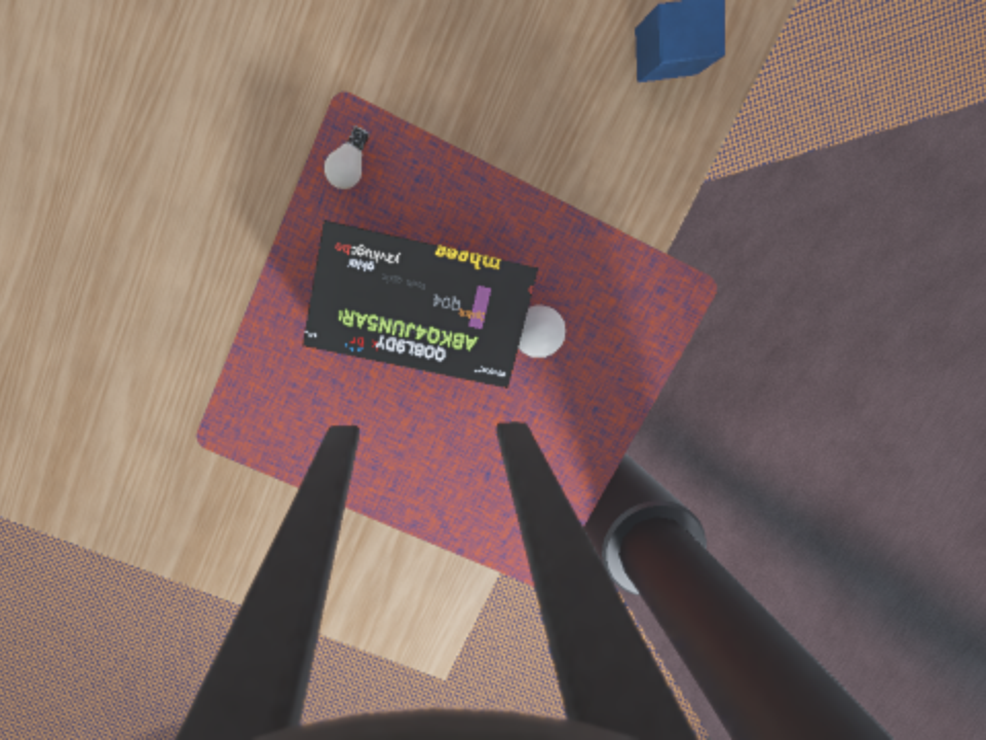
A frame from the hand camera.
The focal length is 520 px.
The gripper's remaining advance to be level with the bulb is 29.6 cm.
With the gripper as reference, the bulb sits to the left.
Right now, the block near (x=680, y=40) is 36.9 cm from the gripper tips.
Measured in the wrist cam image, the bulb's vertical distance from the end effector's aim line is 4.7 cm up.
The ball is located 28.1 cm from the end effector's fingertips.
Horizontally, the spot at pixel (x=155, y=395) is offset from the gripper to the left.
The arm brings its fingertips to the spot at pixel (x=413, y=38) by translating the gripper 0.7 cm left, 12.9 cm up and 34.2 cm forward.
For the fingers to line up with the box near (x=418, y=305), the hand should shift 0.4 cm left.
